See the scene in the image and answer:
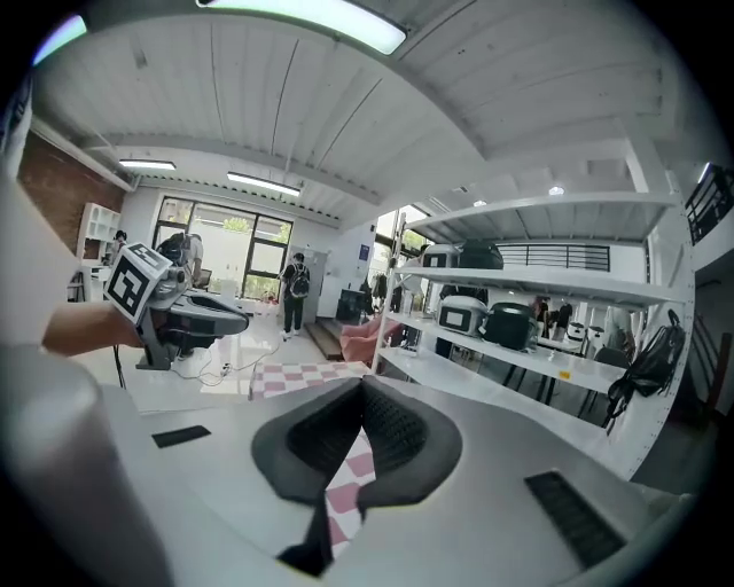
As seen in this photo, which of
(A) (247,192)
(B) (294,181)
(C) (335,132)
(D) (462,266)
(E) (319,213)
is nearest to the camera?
(D) (462,266)

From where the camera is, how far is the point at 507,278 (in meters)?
0.779

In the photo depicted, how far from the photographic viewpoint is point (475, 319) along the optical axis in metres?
1.005

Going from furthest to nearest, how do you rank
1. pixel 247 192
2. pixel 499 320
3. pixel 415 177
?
pixel 247 192, pixel 415 177, pixel 499 320

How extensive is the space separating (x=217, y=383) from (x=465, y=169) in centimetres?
352.2

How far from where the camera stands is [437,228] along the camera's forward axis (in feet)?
4.773

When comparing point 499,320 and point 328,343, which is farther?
point 328,343

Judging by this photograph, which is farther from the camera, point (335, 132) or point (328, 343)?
point (328, 343)

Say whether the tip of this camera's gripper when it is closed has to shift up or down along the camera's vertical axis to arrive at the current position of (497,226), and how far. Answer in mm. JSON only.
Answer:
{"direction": "up", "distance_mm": 533}

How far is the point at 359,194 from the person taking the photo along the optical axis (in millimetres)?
2766

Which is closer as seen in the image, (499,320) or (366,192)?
(499,320)

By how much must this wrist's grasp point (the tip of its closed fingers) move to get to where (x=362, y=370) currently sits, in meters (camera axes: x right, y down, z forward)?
(-0.008, 0.406, 0.811)

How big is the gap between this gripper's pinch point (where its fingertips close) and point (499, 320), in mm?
1108

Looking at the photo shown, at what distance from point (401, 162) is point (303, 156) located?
4.510 feet

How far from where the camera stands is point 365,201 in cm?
283.6

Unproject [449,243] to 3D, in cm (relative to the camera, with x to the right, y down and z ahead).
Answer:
(93.3, -51.1, 180.0)

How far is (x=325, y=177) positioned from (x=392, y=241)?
366.6 cm

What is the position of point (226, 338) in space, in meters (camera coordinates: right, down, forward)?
(-2.216, 0.793, 2.270)

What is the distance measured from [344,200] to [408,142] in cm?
203.6

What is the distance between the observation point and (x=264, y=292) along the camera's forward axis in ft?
13.223

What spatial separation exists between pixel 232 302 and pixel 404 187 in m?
4.067

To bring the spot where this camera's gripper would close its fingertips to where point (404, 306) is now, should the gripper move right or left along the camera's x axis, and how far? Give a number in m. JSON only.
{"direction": "right", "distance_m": 0.349}

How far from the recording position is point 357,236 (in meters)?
4.898

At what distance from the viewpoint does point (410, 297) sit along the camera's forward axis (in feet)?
4.873

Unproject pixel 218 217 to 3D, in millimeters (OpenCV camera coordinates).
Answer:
(-3534, -1728, 3241)

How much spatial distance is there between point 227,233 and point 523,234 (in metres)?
5.221

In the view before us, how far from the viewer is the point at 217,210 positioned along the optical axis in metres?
3.196
